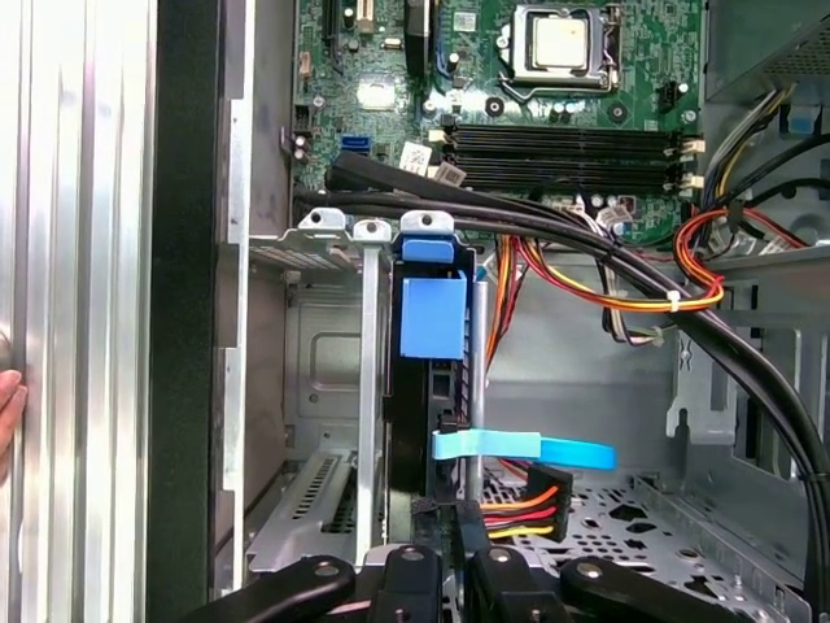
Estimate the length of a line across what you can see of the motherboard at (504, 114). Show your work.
Actual size ≈ 24.3 cm
Endpoints: (294, 105), (696, 123)
Size in the image = √((696 − 294)² + (123 − 105)²) = 402 px
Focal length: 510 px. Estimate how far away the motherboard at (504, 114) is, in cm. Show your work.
Distance = focal length × actual size / size in the image = 510 × 24.3 / 402 = 30.8 cm
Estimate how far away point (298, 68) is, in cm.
30.6
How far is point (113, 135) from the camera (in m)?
0.322
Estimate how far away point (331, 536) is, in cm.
20.0
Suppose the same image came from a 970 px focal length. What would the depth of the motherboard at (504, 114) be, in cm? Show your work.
Distance = focal length × actual size / size in the image = 970 × 24.3 / 402 = 58.6 cm
